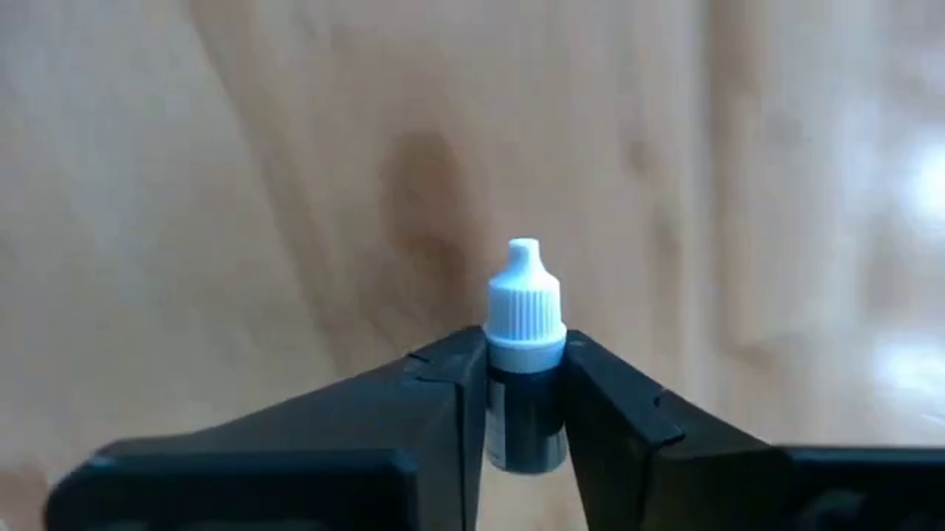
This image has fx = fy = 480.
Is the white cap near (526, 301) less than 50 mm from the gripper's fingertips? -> Yes.
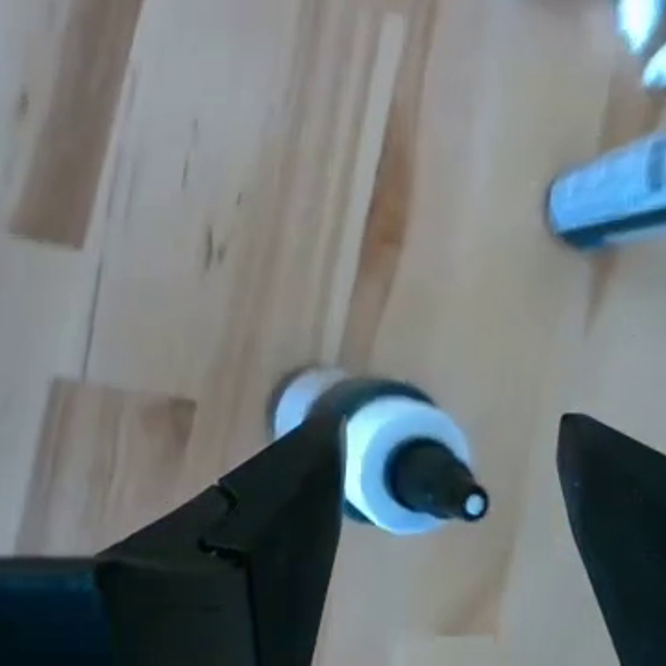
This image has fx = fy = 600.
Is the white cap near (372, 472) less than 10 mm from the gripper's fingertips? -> No.
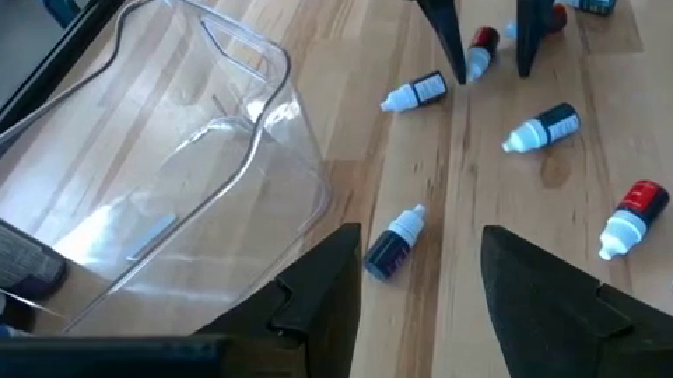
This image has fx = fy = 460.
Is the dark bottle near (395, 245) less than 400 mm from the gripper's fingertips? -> Yes.
